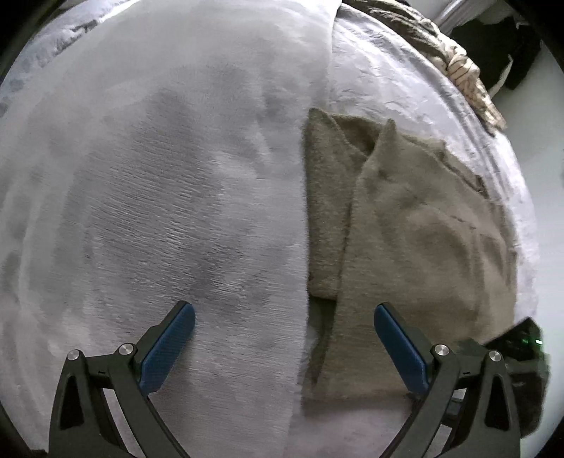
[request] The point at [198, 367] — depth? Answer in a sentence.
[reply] From the viewpoint of this photo, the point at [198, 367] is 11.8 cm away.
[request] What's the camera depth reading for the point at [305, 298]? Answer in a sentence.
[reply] Relative to the camera, the point at [305, 298] sits at a depth of 15.6 cm.
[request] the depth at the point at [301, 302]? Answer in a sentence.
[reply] In this image, the depth of the point at [301, 302] is roughly 15.4 cm.
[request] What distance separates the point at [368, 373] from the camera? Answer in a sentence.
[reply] Looking through the camera, the point at [368, 373] is about 15.1 cm away.
